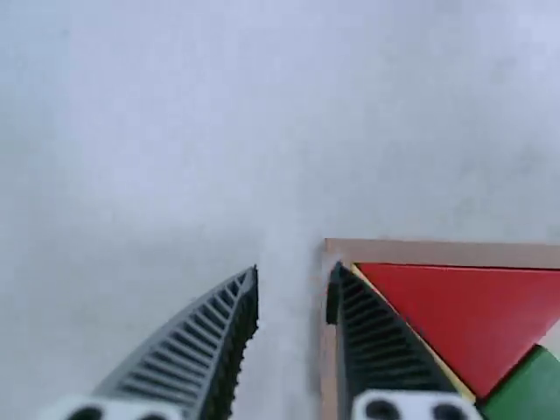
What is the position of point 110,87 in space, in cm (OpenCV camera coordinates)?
(-7.3, -5.3, 17.1)

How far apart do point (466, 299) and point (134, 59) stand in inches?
6.63

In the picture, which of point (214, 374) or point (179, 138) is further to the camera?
point (179, 138)

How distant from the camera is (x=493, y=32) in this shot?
17.3cm

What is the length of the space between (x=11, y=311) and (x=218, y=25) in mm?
147

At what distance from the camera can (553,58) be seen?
172 millimetres

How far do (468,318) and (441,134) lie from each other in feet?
0.247

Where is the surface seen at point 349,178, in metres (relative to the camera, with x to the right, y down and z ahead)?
(0.029, -0.013, 0.166)

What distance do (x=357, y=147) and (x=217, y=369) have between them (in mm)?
111

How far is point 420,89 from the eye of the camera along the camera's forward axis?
0.559 feet

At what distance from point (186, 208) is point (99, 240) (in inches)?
1.49

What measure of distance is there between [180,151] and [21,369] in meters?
0.107

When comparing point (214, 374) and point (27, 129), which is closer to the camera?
point (214, 374)

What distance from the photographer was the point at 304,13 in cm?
17.5

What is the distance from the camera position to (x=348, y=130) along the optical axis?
16.8 centimetres

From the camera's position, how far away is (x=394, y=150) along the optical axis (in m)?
0.167

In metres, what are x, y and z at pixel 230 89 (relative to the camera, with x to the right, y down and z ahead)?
(-0.021, -0.052, 0.171)

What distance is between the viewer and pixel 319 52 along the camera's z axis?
0.173 metres

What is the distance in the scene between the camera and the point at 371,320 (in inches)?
4.08

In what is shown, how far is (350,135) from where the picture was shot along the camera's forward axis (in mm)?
168

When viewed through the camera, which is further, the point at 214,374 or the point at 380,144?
the point at 380,144
